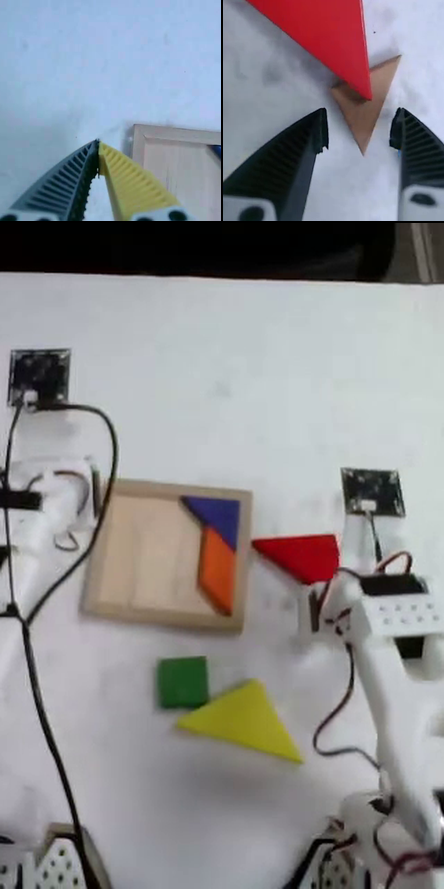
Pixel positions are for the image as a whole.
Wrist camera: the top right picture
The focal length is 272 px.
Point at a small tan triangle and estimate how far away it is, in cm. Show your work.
Position in the image: (365, 107)
Edges: (333, 86), (382, 105)
Apparent size = √((382 − 333)² + (105 − 86)²) = 53 px
Physical size ≈ 2.5 cm
Distance from the camera = focal length × physical size ÷ apparent size = 272 × 2.5 ÷ 53 = 12.8 cm
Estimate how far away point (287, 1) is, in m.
0.117
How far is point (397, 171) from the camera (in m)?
0.139
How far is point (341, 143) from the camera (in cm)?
13.7
